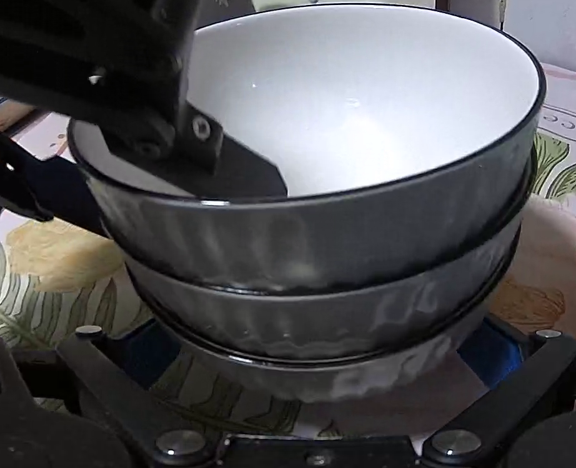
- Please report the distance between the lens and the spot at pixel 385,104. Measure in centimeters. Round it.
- ~15 cm
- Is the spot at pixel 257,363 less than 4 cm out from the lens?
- No
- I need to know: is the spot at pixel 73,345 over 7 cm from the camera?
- Yes
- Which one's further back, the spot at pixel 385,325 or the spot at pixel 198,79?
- The spot at pixel 198,79
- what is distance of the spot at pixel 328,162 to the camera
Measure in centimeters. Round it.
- ~16 cm
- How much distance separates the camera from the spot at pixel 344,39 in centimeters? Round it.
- ~14 cm
